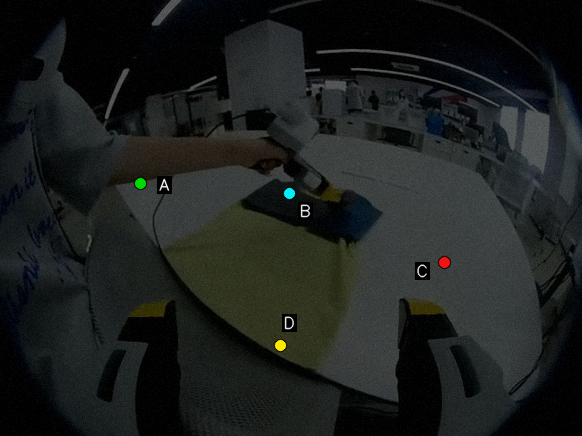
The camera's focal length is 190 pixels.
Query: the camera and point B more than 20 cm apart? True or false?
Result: True.
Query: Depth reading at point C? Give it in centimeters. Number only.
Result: 28.1
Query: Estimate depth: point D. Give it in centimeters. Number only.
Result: 20.5
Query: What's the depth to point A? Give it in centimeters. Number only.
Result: 78.0
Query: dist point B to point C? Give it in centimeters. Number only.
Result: 42.2
